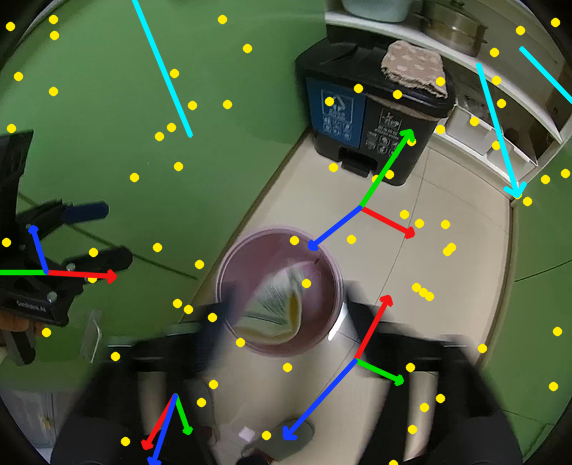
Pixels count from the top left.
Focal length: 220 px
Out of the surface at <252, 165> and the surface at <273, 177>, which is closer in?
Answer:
the surface at <252, 165>
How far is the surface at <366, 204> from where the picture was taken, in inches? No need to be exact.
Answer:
~26 inches
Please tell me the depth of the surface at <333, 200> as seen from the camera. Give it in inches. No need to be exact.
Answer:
~27 inches
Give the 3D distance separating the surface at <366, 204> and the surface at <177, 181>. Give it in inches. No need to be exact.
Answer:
~22 inches
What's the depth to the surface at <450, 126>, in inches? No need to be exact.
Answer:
~22 inches
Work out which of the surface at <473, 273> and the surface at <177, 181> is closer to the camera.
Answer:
the surface at <177, 181>
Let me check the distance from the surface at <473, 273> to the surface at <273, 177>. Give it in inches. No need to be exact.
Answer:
~30 inches
